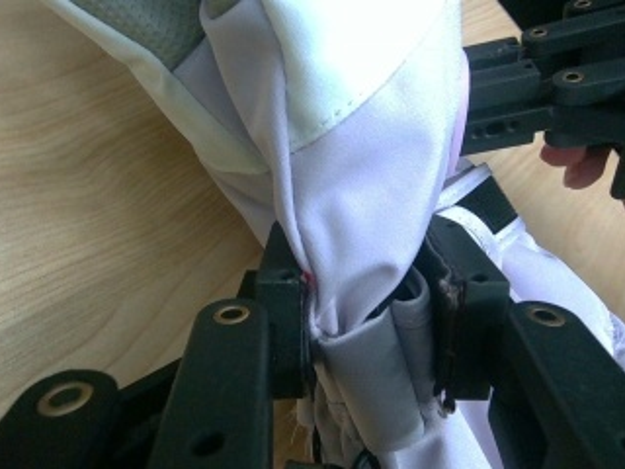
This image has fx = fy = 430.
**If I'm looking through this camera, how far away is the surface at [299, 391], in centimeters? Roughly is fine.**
~8 cm

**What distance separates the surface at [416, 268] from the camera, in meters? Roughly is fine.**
~0.09 m

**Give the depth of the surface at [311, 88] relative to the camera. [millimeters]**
~72 mm

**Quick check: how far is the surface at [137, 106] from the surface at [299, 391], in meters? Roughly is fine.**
~0.13 m

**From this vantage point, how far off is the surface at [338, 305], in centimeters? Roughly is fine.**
~8 cm

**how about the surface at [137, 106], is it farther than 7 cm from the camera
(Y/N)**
Y

